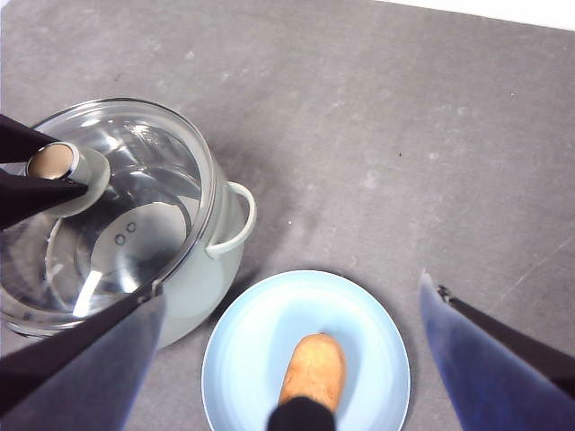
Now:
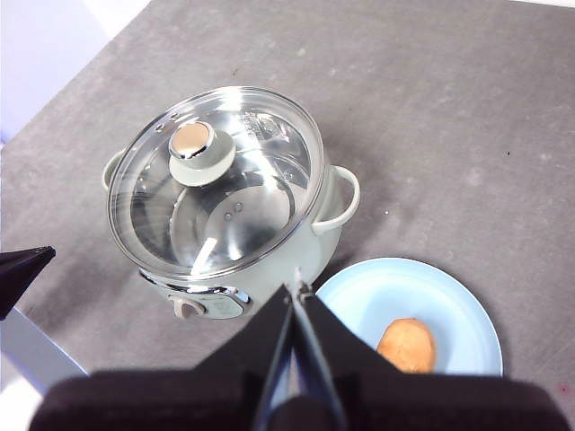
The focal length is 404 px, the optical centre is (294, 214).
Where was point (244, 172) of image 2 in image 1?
[130, 192]
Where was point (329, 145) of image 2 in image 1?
[227, 155]
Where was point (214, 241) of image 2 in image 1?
[98, 274]
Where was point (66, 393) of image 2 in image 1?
on the gripper
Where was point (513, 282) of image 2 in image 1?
[413, 281]
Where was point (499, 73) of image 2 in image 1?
[386, 75]
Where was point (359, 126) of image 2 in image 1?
[256, 133]
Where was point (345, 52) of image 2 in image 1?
[236, 55]
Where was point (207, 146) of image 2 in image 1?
[72, 170]
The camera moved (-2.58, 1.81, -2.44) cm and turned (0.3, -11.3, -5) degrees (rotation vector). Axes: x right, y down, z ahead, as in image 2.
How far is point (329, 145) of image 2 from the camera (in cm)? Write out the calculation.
Same point in image 1: (227, 155)
Lens distortion: small
With the camera's turn undone = (227, 155) rotated by (-0.3, 11.3, 5) degrees = (312, 156)
Parallax in x = 312 - 329 = -17 px
Pixels from centre = 312 - 294 = 18 px
Depth = (focal length × move right - pixels from centre × move ahead) / parallax = (404 × (-2.58) - 18 × (-2.44)) / (-17) = (-1042.32 - (-43.92)) / (-17) = -998.4 / (-17) = 58.7 cm
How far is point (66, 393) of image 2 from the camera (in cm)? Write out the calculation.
Same point in image 1: it moves with the camera, so can't triangulate
Depth ≈ 5.3 cm
